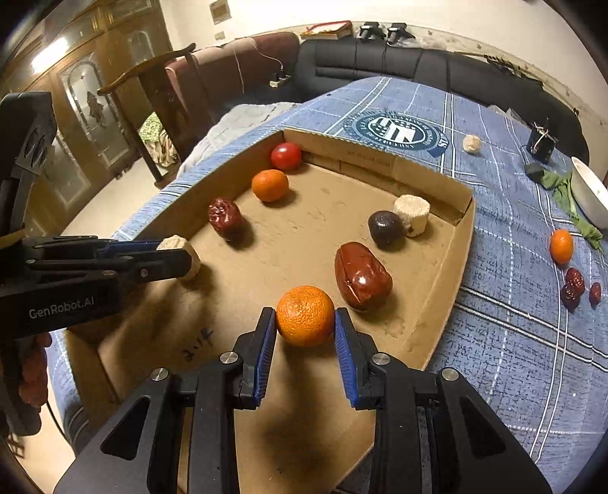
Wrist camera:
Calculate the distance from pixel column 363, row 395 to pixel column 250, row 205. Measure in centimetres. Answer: The straight-line distance between pixel column 363, row 395 and pixel column 250, row 205 is 17.9 cm.
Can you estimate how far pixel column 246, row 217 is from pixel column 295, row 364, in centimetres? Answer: Taking depth into account, pixel column 295, row 364 and pixel column 246, row 217 are 12.7 cm apart.
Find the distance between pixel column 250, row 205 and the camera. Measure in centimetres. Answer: Relative to the camera, pixel column 250, row 205 sits at a depth of 20.5 cm.
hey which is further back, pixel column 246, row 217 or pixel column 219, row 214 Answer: Of the pair pixel column 246, row 217 and pixel column 219, row 214, the one farther out is pixel column 246, row 217.
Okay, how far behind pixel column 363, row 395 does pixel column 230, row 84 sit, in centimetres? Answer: With pixel column 363, row 395 set to zero depth, pixel column 230, row 84 sits at 100.4 cm.
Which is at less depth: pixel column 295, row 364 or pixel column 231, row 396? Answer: Of pixel column 231, row 396 and pixel column 295, row 364, the one nearer the lens is pixel column 231, row 396.
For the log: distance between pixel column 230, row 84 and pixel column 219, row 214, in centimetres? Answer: The straight-line distance between pixel column 230, row 84 and pixel column 219, row 214 is 136.8 cm.
